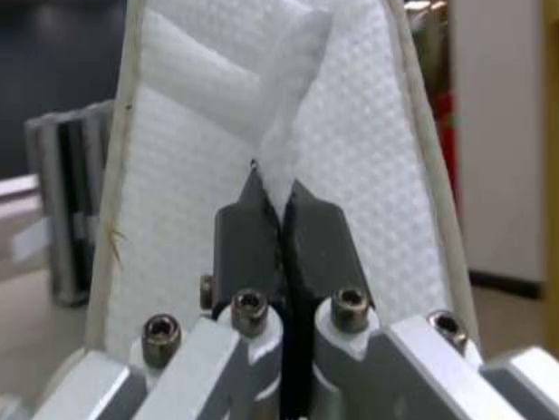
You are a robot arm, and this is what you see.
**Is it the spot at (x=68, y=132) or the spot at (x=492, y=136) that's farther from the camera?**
the spot at (x=68, y=132)

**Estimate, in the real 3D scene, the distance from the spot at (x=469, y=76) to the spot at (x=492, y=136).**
0.19 metres

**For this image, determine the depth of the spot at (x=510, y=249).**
1.66 metres

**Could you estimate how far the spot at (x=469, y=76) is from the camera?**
1.69 metres

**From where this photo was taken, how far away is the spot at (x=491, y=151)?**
1.67 metres

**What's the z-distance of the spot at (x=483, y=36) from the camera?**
1.63 metres

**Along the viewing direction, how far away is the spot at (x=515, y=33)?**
1.55 metres

